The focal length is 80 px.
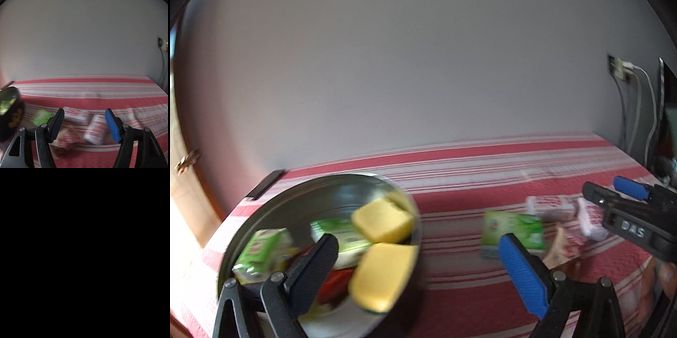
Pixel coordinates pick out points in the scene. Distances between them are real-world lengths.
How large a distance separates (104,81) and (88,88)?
0.350 ft

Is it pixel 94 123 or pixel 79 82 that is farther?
pixel 79 82

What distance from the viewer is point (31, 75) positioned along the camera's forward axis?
0.518m

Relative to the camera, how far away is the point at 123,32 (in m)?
0.375

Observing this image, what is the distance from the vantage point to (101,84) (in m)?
0.378

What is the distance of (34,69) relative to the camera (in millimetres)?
499

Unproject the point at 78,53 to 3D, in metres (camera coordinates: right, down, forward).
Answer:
(-0.033, -0.188, 0.460)

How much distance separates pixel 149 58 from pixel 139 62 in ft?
0.363

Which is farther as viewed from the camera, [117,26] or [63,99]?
[117,26]

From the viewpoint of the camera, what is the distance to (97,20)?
0.356 meters

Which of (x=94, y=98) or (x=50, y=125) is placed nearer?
(x=50, y=125)

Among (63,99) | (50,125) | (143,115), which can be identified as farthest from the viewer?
(63,99)

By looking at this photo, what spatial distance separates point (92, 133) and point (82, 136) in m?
0.033

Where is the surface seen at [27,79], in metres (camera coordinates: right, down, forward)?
(-0.437, -0.038, 0.506)

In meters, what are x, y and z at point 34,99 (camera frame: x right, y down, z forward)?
(-0.212, 0.063, 0.290)

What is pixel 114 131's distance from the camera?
0.238 ft

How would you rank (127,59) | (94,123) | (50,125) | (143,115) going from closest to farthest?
(50,125) < (94,123) < (143,115) < (127,59)

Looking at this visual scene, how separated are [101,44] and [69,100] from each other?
36.9 cm

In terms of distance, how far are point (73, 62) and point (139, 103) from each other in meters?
0.425

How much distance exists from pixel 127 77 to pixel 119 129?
0.458 meters

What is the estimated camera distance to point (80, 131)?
16.5cm

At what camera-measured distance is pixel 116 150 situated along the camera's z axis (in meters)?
0.113

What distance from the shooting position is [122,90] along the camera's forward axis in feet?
1.054
